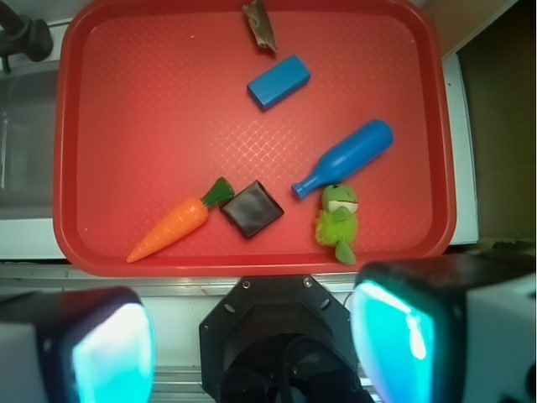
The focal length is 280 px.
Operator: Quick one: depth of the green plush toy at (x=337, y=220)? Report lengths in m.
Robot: 0.250 m
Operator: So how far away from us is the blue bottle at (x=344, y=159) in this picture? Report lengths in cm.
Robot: 26.4 cm
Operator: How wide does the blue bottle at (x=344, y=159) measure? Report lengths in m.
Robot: 0.033 m
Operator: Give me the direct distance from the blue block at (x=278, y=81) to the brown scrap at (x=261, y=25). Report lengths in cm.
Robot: 6.7 cm
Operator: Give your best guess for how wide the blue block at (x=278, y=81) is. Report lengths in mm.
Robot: 33 mm
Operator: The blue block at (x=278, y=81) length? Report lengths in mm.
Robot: 64 mm
